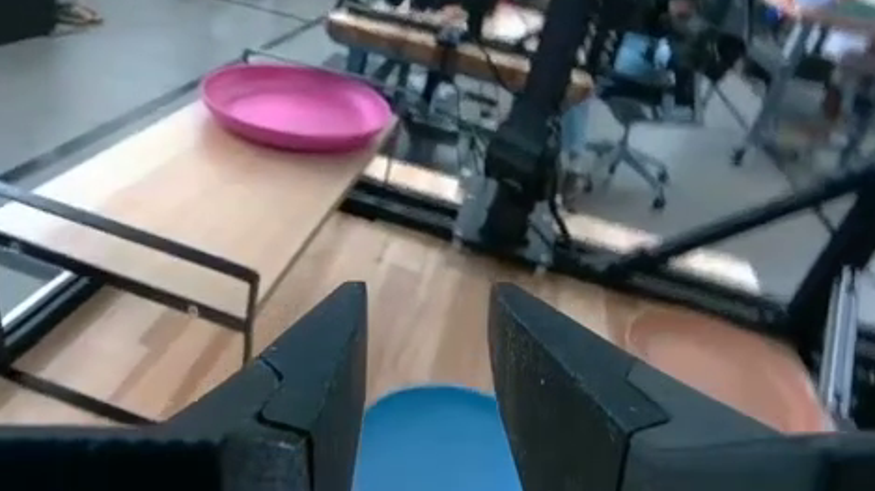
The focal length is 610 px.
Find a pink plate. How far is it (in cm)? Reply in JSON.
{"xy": [291, 107], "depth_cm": 63.9}
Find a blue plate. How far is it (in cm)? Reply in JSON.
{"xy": [437, 488], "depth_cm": 44.5}
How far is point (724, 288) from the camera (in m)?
0.778
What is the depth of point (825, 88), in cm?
342.5
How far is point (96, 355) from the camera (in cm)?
50.7
